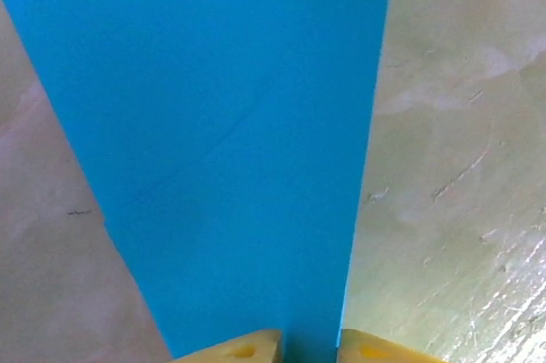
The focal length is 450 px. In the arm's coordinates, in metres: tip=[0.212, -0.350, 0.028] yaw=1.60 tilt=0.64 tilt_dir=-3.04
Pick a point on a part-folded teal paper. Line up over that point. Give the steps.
Part-folded teal paper: at (202, 45)
Where the gripper would land: (310, 313)
Offset right in the picture: about -0.029 m
Offset up in the picture: about 0.069 m
Picture right, in the arm's axes = (cos(yaw), sin(yaw)) = (cos(1.60), sin(1.60)) = (-0.029, 1.000)
Picture up, in the arm's axes = (-sin(yaw), cos(yaw)) = (-1.000, -0.029)
Move = offset right * picture right + offset up * picture up = -0.029 * (-0.029, 1.000) + 0.069 * (-1.000, -0.029) = (-0.068, -0.031) m
New position = tip + move = (0.212, -0.350) + (-0.068, -0.031) = (0.144, -0.381) m
Distance to move = sqrt((-0.068)^2 + (-0.031)^2) = 0.075 m
Lined up before moving (within 0.02 m)? 0.075 >= 0.02, so no
